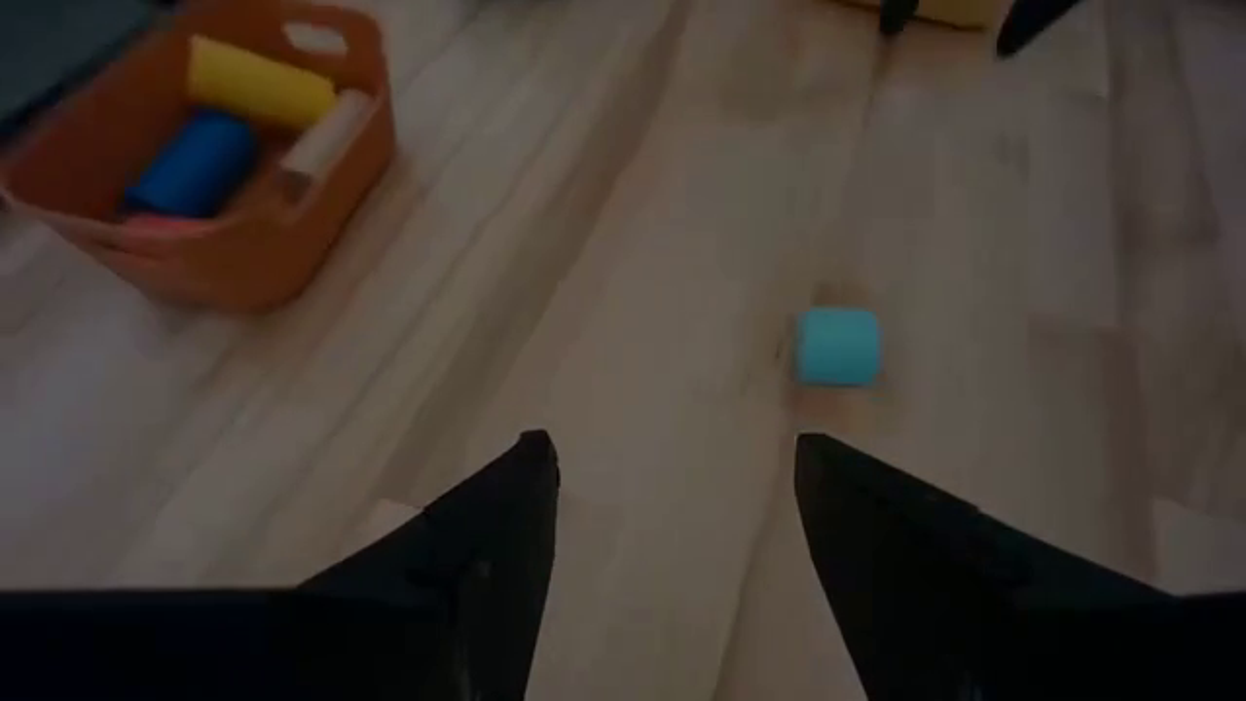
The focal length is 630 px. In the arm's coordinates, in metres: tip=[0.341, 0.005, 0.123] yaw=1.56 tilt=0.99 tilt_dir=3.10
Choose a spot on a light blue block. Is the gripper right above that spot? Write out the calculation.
Light blue block: pixel (838, 332)
Going straight down, the gripper lands at: (640, 636)
Offset right in the picture ≈ 0.079 m
Offset up in the picture ≈ 0.110 m
Picture right, in the arm's axes = (cos(yaw), sin(yaw)) = (cos(1.56), sin(1.56)) = (0.011, 1.000)
Picture up, in the arm's axes = (-sin(yaw), cos(yaw)) = (-1.000, 0.011)
Move = offset right · picture right + offset up · picture up = 0.079 · (0.011, 1.000) + 0.110 · (-1.000, 0.011) = (-0.109, 0.080) m
Target = tip + move = (0.341, 0.005) + (-0.109, 0.080) = (0.232, 0.085) m
Length of the move = √((-0.109)² + 0.080²) = 0.135 m
Lined up (within 0.02 m)? 0.135 ≥ 0.02, so no
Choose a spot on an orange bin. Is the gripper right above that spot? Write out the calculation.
Orange bin: pixel (236, 263)
Going straight down, the gripper lands at: (640, 636)
Offset right in the picture ≈ -0.160 m
Offset up in the picture ≈ 0.125 m
Picture right, in the arm's axes = (cos(yaw), sin(yaw)) = (cos(1.56), sin(1.56)) = (0.011, 1.000)
Picture up, in the arm's axes = (-sin(yaw), cos(yaw)) = (-1.000, 0.011)
Move = offset right · picture right + offset up · picture up = -0.160 · (0.011, 1.000) + 0.125 · (-1.000, 0.011) = (-0.127, -0.159) m
Target = tip + move = (0.341, 0.005) + (-0.127, -0.159) = (0.214, -0.154) m
Length of the move = √((-0.127)² + (-0.159)²) = 0.203 m
Lined up (within 0.02 m)? 0.203 ≥ 0.02, so no
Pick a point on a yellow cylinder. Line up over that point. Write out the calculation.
Yellow cylinder: pixel (244, 84)
Going straight down, the gripper lands at: (640, 636)
Offset right in the picture ≈ -0.188 m
Offset up in the picture ≈ 0.228 m
Picture right, in the arm's axes = (cos(yaw), sin(yaw)) = (cos(1.56), sin(1.56)) = (0.011, 1.000)
Picture up, in the arm's axes = (-sin(yaw), cos(yaw)) = (-1.000, 0.011)
Move = offset right · picture right + offset up · picture up = -0.188 · (0.011, 1.000) + 0.228 · (-1.000, 0.011) = (-0.230, -0.185) m
Target = tip + move = (0.341, 0.005) + (-0.230, -0.185) = (0.111, -0.180) m
Length of the move = √((-0.230)² + (-0.185)²) = 0.295 m
Lined up before moving (within 0.02 m)? 0.295 ≥ 0.02, so no
